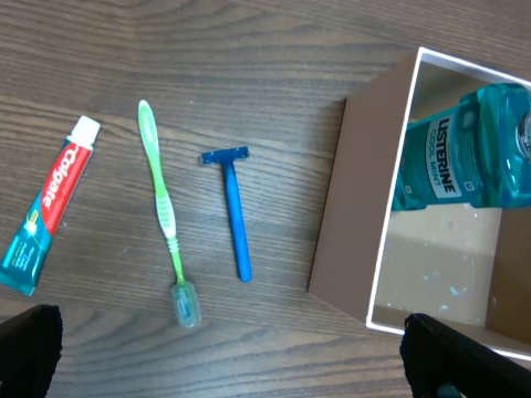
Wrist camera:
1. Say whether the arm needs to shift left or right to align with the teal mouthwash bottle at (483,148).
Right
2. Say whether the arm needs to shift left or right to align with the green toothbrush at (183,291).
Left
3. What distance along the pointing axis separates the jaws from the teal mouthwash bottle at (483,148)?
12.8 centimeters
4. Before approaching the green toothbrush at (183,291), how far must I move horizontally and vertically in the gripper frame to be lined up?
3.6 centimeters left / 11.6 centimeters down
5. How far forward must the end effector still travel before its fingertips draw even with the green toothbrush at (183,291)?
15.1 centimeters
